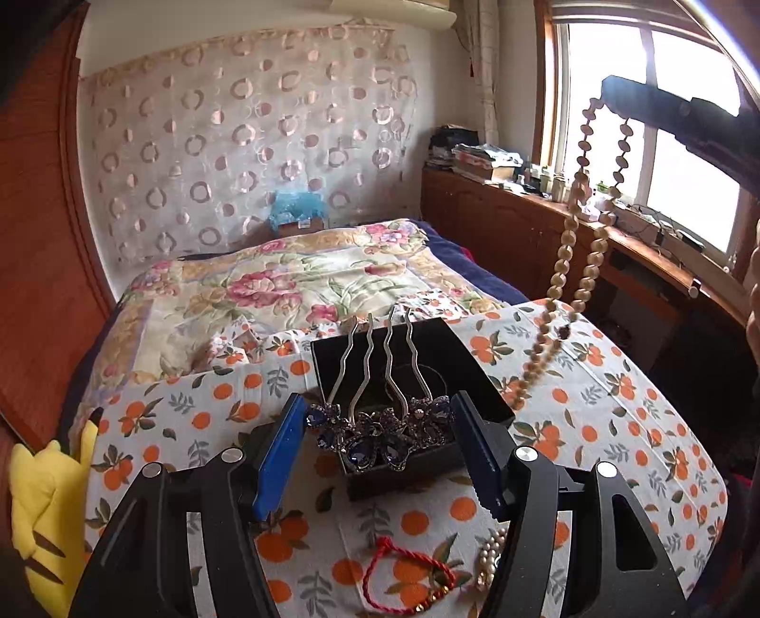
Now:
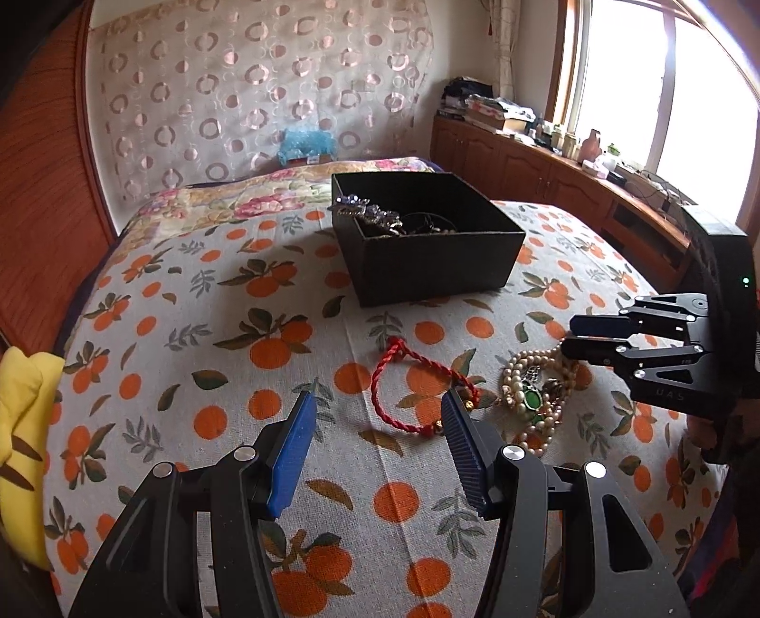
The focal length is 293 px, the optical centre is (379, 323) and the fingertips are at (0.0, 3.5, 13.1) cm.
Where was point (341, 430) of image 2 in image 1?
[341, 611]
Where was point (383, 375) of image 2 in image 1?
[373, 570]
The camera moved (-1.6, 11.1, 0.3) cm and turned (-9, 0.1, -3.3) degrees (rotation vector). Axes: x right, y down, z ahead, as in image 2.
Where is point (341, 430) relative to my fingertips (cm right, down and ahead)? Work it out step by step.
Same point in image 1: (341, 611)
Lens distortion: too large to triangulate
Depth ≈ 14.4 cm
Right of the camera ≈ -2.0 cm
Down from the camera ≈ 5.6 cm
From the fingertips = (right, down, depth) - fingertips = (-2.0, 5.6, 14.4) - (0.0, 3.5, 13.1) = (-2.0, 2.1, 1.3) cm
Between the fingers? no
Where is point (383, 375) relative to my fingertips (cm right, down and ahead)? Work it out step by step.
Same point in image 1: (373, 570)
Lens distortion: too large to triangulate
Depth ≈ 17.0 cm
Right of the camera = (x - centre x) * depth / focal length = (383 - 379) * 17.0 / 293 = 0.2 cm
Down from the camera = (y - centre y) * depth / focal length = (375 - 323) * 17.0 / 293 = 3.0 cm
From the fingertips = (right, down, depth) - fingertips = (0.2, 3.0, 17.0) - (0.0, 3.5, 13.1) = (0.2, -0.5, 3.9) cm
Between the fingers? no
